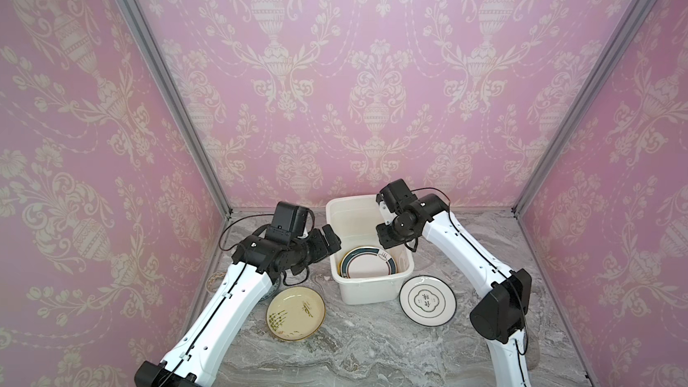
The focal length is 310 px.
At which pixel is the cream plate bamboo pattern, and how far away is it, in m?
(294, 313), 0.946 m
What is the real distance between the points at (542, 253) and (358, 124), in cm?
82.0
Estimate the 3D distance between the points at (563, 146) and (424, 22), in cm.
61.1
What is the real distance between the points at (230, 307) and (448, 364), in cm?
64.9
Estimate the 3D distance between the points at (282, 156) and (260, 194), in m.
0.219
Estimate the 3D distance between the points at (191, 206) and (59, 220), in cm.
46.3
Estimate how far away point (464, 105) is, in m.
0.936
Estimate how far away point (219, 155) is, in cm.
107.9
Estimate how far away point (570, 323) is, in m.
0.981
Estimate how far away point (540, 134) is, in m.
1.012
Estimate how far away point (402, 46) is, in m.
0.810
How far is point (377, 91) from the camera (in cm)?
90.5
